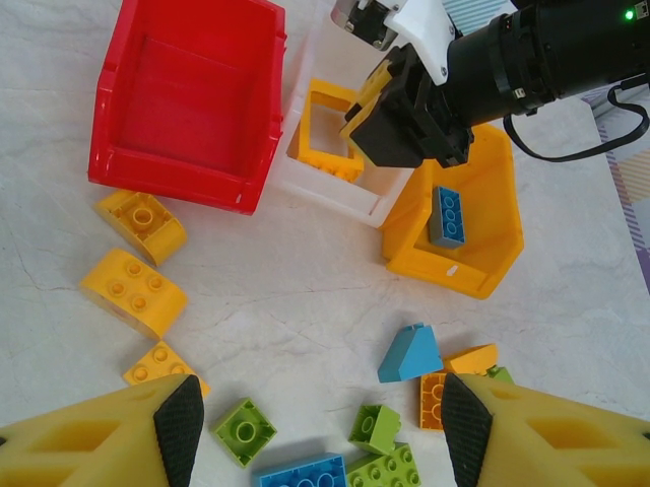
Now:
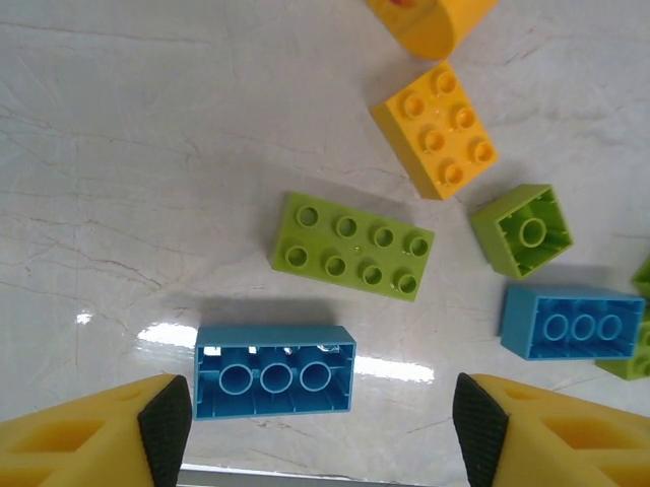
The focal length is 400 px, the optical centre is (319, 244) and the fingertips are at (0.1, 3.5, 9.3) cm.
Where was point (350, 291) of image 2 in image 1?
out of view
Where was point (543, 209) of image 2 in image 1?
[249, 414]
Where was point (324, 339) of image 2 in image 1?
out of view
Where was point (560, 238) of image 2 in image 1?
[268, 430]
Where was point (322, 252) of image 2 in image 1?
out of view
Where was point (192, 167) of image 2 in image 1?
out of view
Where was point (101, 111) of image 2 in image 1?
out of view
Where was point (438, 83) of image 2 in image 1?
[155, 357]
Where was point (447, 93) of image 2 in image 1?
[163, 361]
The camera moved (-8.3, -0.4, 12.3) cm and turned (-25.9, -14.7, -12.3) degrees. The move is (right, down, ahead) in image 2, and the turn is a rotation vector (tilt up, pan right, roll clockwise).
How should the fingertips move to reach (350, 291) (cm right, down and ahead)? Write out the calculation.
In image 1: out of view, so can't triangulate
Estimated depth ≈ 18.4 cm
Right of the camera = (x - centre x) * depth / focal length = (350 - 319) * 18.4 / 400 = 1.4 cm
Down from the camera = (y - centre y) * depth / focal length = (291 - 244) * 18.4 / 400 = 2.2 cm
Offset = (right, down, depth) - fingertips = (1.4, 2.2, 18.4) - (0.1, 3.5, 9.3) = (1.3, -1.3, 9.1) cm
Between the fingers? no
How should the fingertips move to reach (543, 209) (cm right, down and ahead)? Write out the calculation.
In image 1: (249, 414)
Lens distortion: small
Without the rotation = (249, 414) rotated by (25.9, 14.7, 12.3) degrees = (342, 217)
Disparity in x = 342 - 543 = -201 px
Pixels from centre = 342 - 319 = 23 px
Depth = (focal length * move right - pixels from centre * move ahead) / disparity = (400 * (-8.3) - 23 * 12.3) / (-201) = (-3320 - 282.9) / (-201) = -3602.9 / (-201) = 17.9 cm
Right of the camera ≈ 10.2 cm
Down from the camera ≈ -1.6 cm
Offset = (right, down, depth) - fingertips = (10.2, -1.6, 17.9) - (0.1, 3.5, 9.3) = (10.1, -5.1, 8.6) cm
Between the fingers? no
